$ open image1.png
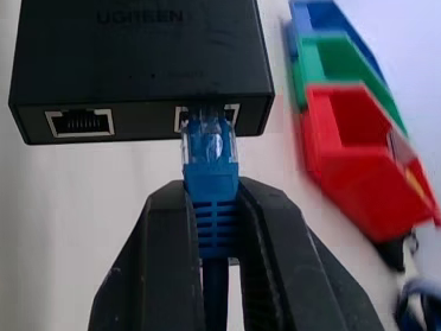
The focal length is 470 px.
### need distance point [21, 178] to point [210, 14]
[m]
0.132

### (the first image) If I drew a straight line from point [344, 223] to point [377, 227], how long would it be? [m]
0.046

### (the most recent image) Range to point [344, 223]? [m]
0.539

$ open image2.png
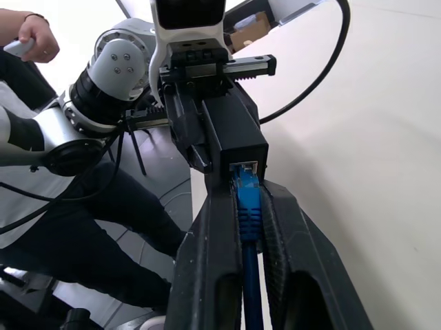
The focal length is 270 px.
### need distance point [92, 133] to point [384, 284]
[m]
0.293

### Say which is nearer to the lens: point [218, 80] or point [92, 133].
point [218, 80]

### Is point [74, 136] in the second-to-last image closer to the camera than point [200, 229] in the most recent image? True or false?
false

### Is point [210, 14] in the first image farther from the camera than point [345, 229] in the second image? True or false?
false

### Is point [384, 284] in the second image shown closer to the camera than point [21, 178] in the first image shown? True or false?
true

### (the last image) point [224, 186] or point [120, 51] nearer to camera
point [224, 186]

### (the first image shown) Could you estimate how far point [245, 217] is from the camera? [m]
0.087

